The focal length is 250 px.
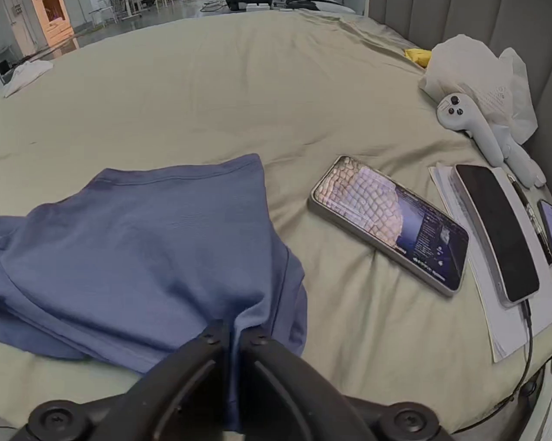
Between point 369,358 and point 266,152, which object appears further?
point 266,152

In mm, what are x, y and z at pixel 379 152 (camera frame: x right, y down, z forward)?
(115, -73, 251)

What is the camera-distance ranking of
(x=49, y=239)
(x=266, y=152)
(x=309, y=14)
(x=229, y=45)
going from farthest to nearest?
1. (x=309, y=14)
2. (x=229, y=45)
3. (x=266, y=152)
4. (x=49, y=239)

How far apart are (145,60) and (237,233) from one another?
0.50 meters

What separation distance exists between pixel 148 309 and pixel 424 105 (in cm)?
44.4

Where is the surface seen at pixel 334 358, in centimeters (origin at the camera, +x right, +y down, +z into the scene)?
(4.1, 8.8, 14.2)

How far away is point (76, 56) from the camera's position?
1.780ft

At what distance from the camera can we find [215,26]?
1.802 feet

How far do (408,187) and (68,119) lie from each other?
19.33 inches

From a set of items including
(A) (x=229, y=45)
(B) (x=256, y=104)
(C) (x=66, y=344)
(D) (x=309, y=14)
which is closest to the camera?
(C) (x=66, y=344)

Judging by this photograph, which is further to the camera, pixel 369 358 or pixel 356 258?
pixel 356 258

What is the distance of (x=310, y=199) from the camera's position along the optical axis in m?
0.20

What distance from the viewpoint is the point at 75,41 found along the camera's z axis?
9.838 feet

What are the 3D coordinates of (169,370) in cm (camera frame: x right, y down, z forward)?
(-3.2, 4.9, 6.4)

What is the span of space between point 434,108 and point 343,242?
31.9cm

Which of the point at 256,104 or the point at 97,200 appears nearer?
the point at 97,200

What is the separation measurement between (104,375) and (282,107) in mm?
323

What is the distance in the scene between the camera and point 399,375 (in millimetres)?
135

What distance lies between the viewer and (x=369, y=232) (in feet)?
0.62

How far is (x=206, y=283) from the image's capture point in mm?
130

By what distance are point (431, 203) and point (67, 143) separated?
45.2 cm

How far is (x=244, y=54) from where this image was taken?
15.36 inches

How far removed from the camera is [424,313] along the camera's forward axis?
160mm
